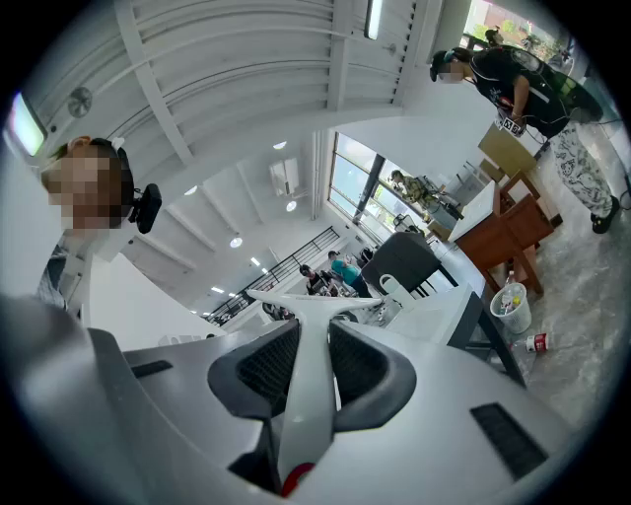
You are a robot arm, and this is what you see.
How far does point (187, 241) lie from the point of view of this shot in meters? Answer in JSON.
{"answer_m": 4.87}
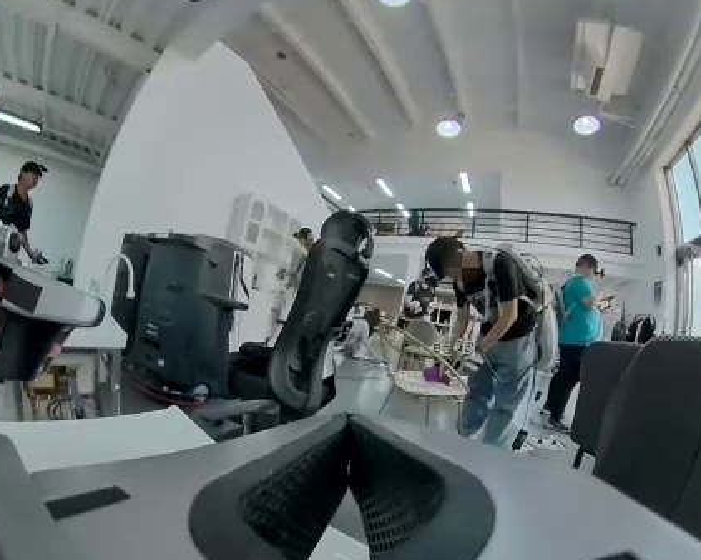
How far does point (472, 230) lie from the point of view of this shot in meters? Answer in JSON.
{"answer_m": 5.59}
